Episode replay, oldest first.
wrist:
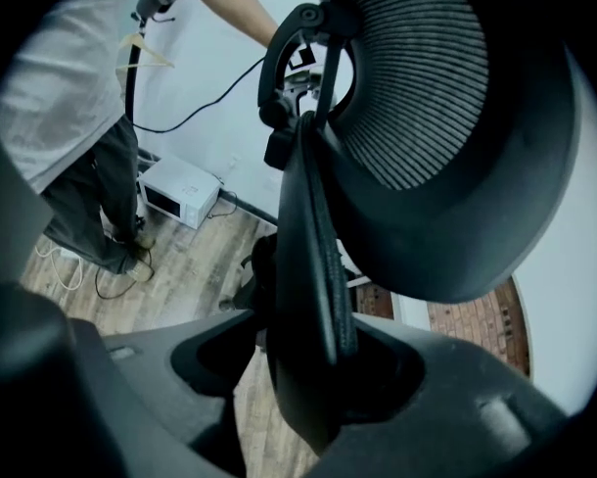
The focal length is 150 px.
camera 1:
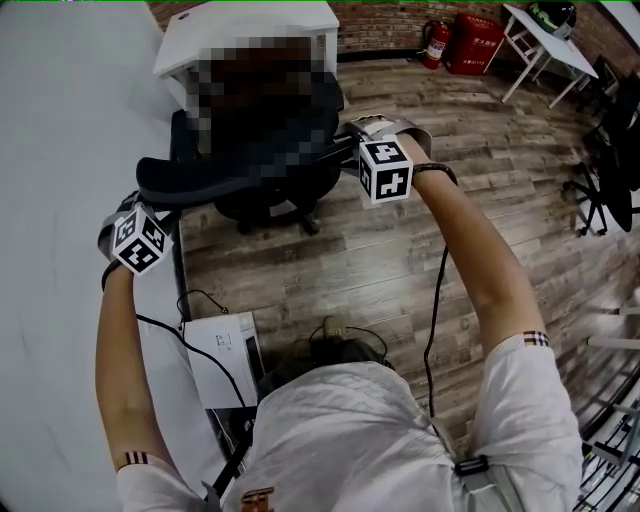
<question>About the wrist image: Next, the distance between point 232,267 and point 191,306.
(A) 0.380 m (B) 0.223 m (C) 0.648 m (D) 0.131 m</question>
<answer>(A)</answer>
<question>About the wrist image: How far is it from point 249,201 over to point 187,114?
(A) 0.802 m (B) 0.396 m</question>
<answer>(A)</answer>
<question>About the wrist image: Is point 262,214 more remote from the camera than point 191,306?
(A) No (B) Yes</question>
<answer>(B)</answer>
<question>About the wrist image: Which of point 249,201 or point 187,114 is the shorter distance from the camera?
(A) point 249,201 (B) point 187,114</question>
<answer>(B)</answer>
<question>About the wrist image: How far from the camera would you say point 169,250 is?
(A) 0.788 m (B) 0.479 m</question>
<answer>(A)</answer>
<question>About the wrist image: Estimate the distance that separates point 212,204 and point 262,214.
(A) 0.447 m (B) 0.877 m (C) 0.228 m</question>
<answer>(A)</answer>
